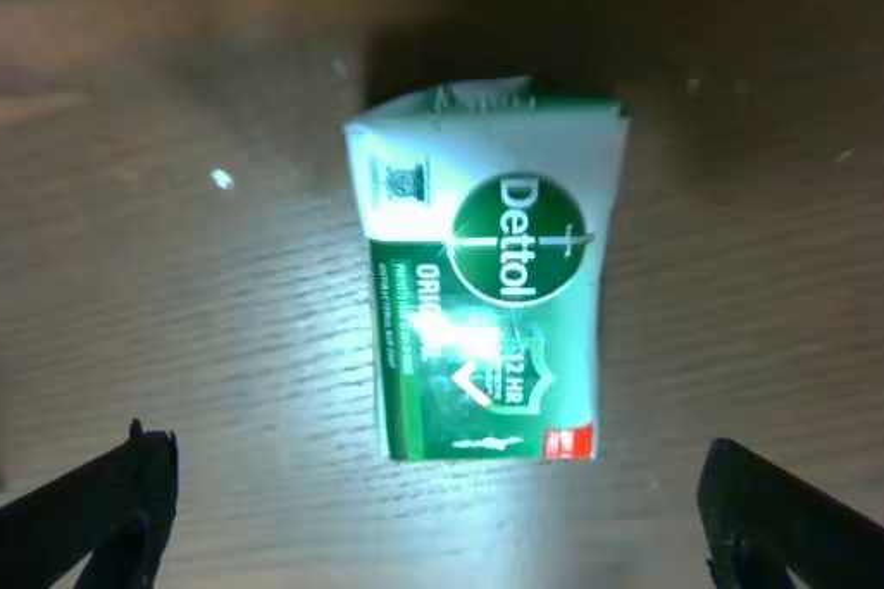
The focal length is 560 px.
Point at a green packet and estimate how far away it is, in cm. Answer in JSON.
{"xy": [485, 157], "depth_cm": 10.7}
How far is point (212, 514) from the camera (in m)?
0.186
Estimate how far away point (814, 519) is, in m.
0.068
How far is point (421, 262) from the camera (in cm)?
11.6
